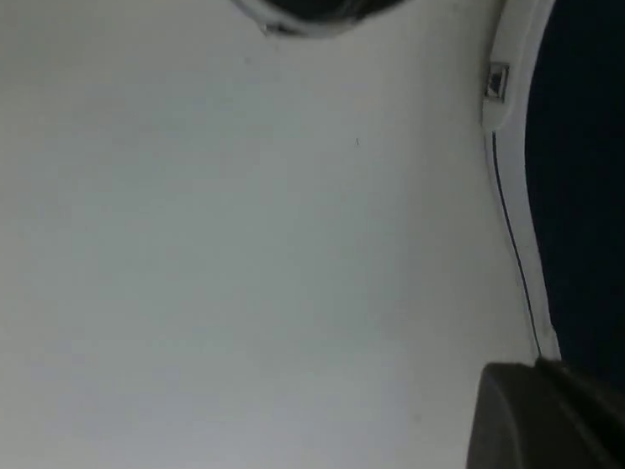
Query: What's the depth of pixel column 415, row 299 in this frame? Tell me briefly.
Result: Roughly 346 millimeters from the viewpoint.
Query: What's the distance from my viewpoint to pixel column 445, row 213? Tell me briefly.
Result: Close to 340 millimeters.
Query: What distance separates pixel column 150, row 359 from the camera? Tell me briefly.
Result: The camera is 310 millimeters from pixel column 150, row 359.
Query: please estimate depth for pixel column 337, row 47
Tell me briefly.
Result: The depth is 315 millimeters.
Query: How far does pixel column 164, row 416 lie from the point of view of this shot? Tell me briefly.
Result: 318 millimeters from the camera.
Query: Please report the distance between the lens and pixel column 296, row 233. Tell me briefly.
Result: That's 323 millimeters.
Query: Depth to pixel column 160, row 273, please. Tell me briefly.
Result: Approximately 303 millimeters.
